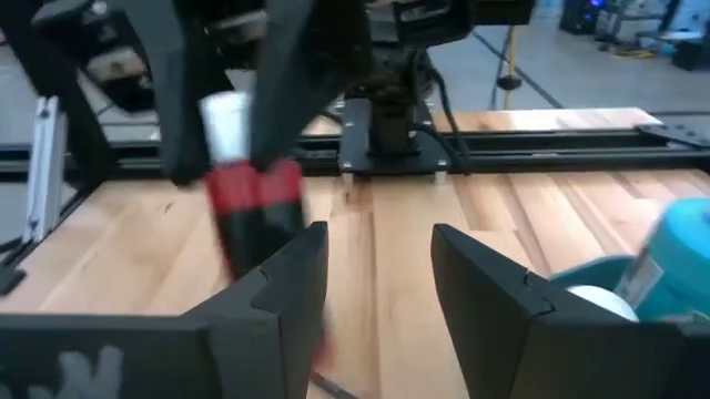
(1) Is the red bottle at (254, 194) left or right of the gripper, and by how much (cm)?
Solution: left by 4.3 cm
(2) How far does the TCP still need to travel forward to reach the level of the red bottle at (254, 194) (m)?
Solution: about 0.016 m
